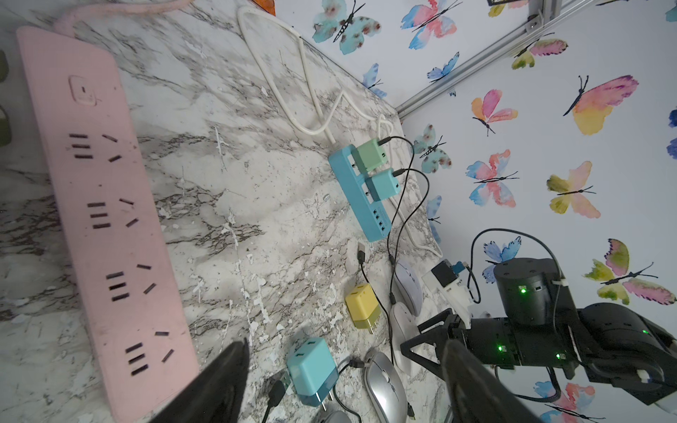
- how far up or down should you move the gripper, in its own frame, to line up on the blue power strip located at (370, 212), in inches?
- 3.4 in down
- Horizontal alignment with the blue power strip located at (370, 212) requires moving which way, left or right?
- right
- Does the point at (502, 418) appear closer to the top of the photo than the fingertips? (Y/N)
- N
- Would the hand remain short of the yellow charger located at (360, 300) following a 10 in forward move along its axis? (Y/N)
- N
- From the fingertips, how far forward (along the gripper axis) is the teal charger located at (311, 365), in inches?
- 3.2 in
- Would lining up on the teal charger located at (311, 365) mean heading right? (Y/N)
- N
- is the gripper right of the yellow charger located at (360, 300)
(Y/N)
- N
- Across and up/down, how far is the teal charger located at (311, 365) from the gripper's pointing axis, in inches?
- 1.2 in left; 5.4 in down
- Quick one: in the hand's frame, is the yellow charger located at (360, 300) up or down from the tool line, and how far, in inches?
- 5.9 in down
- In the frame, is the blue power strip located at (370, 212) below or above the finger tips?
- above
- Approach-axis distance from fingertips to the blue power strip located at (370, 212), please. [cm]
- 29.4 cm
